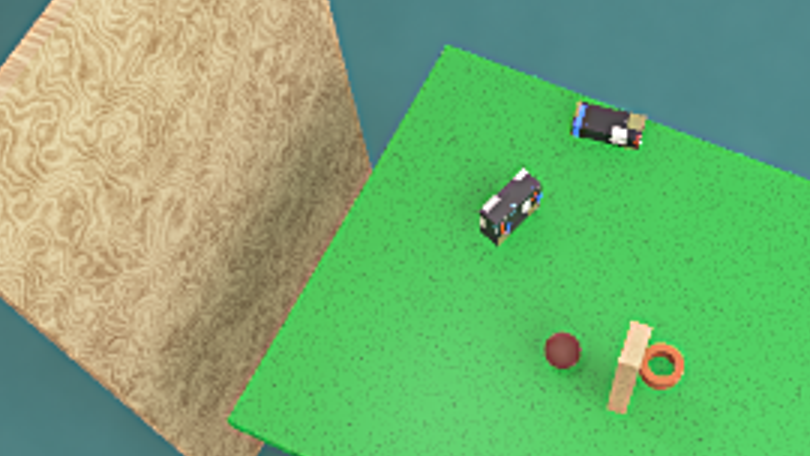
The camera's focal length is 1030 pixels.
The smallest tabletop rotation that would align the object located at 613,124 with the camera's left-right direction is 18 deg.
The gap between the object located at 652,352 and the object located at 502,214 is 22.2 centimetres.
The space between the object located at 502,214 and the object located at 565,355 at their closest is 14.1 centimetres.
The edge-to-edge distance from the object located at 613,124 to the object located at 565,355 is 27.4 centimetres.
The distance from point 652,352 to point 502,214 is 23.8 centimetres.
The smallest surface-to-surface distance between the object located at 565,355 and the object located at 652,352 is 6.8 centimetres.
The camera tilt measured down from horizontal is 62 deg.
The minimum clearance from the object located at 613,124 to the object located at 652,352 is 26.9 centimetres.
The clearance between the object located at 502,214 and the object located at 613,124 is 10.2 centimetres.
